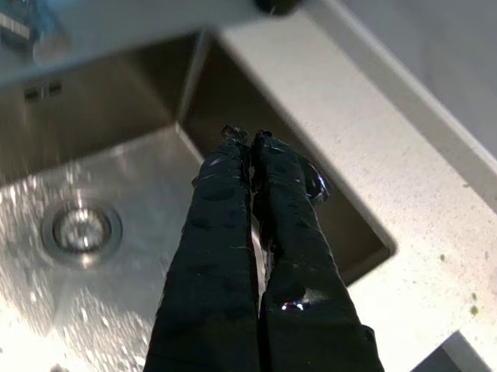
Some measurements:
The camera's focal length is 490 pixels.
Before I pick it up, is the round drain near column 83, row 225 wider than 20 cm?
no
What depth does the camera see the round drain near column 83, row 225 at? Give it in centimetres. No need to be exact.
70 cm
